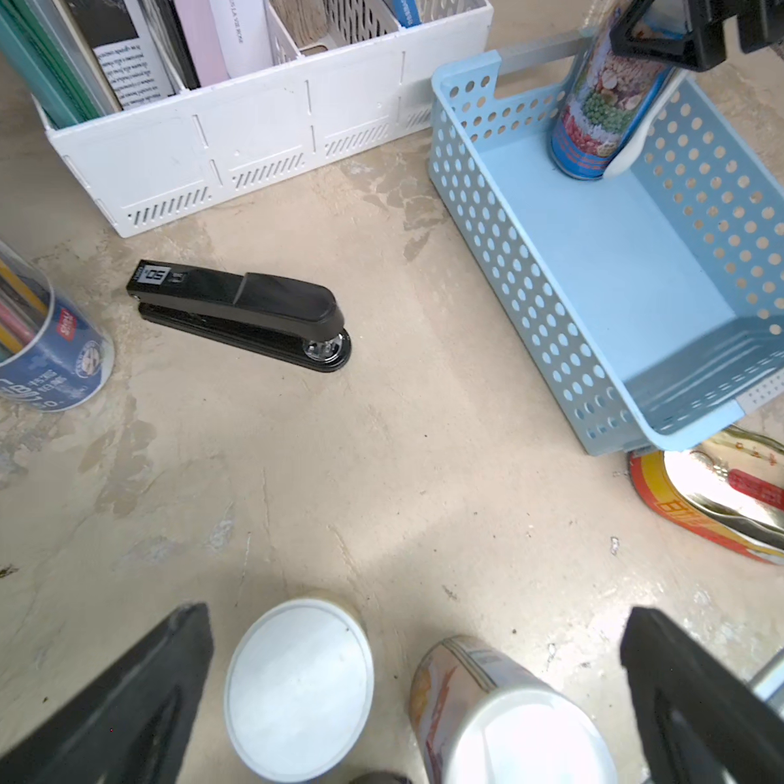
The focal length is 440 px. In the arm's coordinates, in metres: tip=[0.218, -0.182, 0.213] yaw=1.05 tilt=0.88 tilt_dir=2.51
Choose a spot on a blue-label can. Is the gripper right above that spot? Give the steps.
Blue-label can: pixel (52, 377)
Spot straight below the gripper: (380, 597)
Offset right in the picture ≈ -0.197 m
Offset up in the picture ≈ 0.112 m
Picture right, in the arm's axes = (cos(yaw), sin(yaw)) = (cos(1.05), sin(1.05)) = (0.498, 0.867)
Picture up, in the arm's axes = (-sin(yaw), cos(yaw)) = (-0.867, 0.498)
Move = offset right × picture right + offset up × picture up = -0.197 × (0.498, 0.867) + 0.112 × (-0.867, 0.498) = (-0.195, -0.115) m
New position = tip + move = (0.218, -0.182) + (-0.195, -0.115) = (0.023, -0.297) m
Length of the move = √((-0.195)² + (-0.115)²) = 0.226 m
Lined up (within 0.02 m)? 0.226 ≥ 0.02, so no
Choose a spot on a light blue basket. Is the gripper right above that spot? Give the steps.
Light blue basket: pixel (679, 298)
Spot straight below the gripper: (380, 597)
Offset right in the picture ≈ 0.253 m
Offset up in the picture ≈ 0.222 m
Picture right, in the arm's axes = (cos(yaw), sin(yaw)) = (cos(1.05), sin(1.05)) = (0.498, 0.867)
Picture up, in the arm's axes = (-sin(yaw), cos(yaw)) = (-0.867, 0.498)
Move = offset right × picture right + offset up × picture up = 0.253 × (0.498, 0.867) + 0.222 × (-0.867, 0.498) = (-0.066, 0.330) m
New position = tip + move = (0.218, -0.182) + (-0.066, 0.330) = (0.152, 0.148) m
Length of the move = √((-0.066)² + 0.330²) = 0.337 m
Lined up (within 0.02 m)? 0.337 ≥ 0.02, so no
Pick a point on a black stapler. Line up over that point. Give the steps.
Black stapler: pixel (279, 317)
Spot straight below the gripper: (380, 597)
Offset right in the picture ≈ -0.071 m
Offset up in the picture ≈ 0.150 m
Picture right, in the arm's axes = (cos(yaw), sin(yaw)) = (cos(1.05), sin(1.05)) = (0.498, 0.867)
Picture up, in the arm's axes = (-sin(yaw), cos(yaw)) = (-0.867, 0.498)
Move = offset right × picture right + offset up × picture up = -0.071 × (0.498, 0.867) + 0.150 × (-0.867, 0.498) = (-0.165, 0.013) m
New position = tip + move = (0.218, -0.182) + (-0.165, 0.013) = (0.053, -0.169) m
Length of the move = √((-0.165)² + 0.013²) = 0.166 m
Lined up already (within 0.02 m)? 0.166 ≥ 0.02, so no
